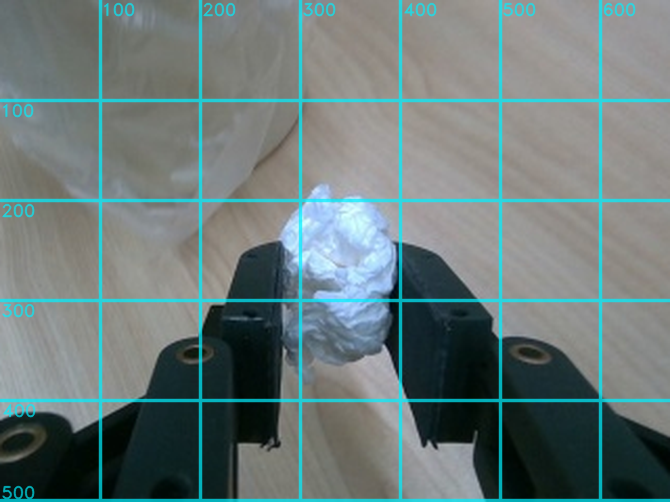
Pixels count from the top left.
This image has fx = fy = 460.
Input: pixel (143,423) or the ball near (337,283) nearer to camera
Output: pixel (143,423)
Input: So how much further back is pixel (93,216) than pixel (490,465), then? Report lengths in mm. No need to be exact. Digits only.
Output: 126
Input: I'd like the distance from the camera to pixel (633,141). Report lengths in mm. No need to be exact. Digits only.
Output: 203
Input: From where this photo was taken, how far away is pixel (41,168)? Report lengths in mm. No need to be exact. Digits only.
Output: 213
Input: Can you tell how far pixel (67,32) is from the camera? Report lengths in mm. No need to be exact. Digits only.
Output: 115
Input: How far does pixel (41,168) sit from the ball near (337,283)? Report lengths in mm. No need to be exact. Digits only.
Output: 194
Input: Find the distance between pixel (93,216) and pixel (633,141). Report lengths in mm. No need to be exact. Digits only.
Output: 237
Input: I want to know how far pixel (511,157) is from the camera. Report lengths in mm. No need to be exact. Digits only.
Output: 201
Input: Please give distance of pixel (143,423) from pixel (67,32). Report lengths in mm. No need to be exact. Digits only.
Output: 112
